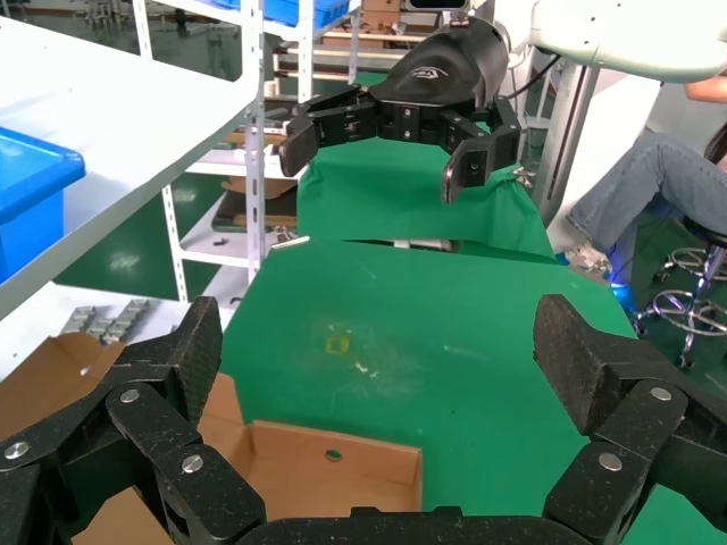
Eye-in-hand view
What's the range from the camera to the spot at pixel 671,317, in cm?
The spot at pixel 671,317 sits about 216.1 cm away.
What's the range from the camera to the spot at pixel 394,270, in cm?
The spot at pixel 394,270 sits about 85.5 cm away.
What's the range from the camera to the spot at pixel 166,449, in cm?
The spot at pixel 166,449 sits about 8.9 cm away.
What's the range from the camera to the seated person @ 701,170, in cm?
The seated person @ 701,170 sits about 164.2 cm away.
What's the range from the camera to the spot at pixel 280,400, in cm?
The spot at pixel 280,400 sits about 59.6 cm away.
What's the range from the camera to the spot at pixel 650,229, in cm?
The spot at pixel 650,229 sits about 287.2 cm away.
